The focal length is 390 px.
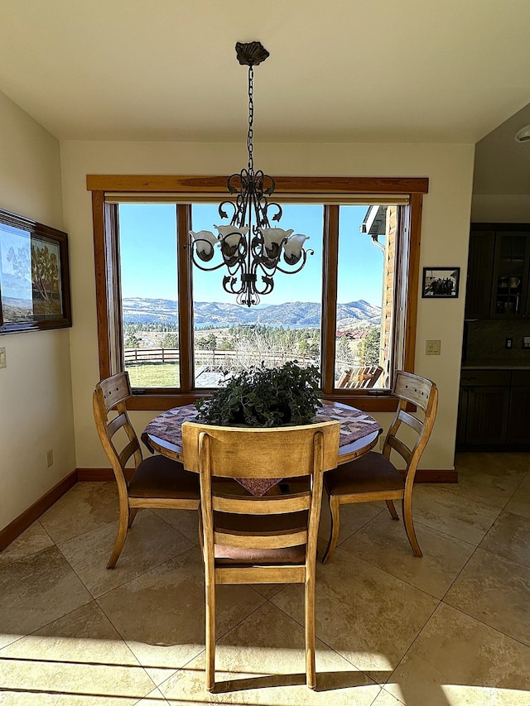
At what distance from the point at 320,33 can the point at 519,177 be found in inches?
113

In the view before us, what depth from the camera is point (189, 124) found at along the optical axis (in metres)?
2.63

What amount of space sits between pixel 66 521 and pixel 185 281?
1.92 metres

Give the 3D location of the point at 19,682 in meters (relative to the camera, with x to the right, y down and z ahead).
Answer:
(-0.94, 1.27, 1.49)

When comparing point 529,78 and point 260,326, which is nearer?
point 529,78

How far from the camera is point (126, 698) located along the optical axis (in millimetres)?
1433

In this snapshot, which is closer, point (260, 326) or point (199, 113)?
point (199, 113)

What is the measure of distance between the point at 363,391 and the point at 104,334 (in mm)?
2148

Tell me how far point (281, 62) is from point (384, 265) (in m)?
1.72

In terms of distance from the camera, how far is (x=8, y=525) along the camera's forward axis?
2338mm

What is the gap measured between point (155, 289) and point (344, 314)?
1.57 m

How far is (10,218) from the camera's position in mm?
2285

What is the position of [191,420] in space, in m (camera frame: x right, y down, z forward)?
(-0.42, 0.39, 2.23)

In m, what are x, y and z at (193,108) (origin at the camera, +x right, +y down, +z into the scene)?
(-0.45, -1.53, 2.42)

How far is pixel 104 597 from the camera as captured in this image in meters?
1.91

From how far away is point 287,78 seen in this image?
2088 millimetres

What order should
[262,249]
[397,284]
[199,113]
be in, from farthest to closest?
[397,284], [199,113], [262,249]

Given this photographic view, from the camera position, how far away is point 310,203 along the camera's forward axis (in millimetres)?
2963

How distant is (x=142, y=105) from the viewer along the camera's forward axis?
2381mm

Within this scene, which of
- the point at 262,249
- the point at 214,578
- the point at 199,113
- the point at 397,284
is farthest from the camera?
the point at 397,284

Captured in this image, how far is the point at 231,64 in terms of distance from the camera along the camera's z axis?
1.98 m

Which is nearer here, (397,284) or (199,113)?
(199,113)

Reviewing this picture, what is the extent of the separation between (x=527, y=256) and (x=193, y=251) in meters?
3.35
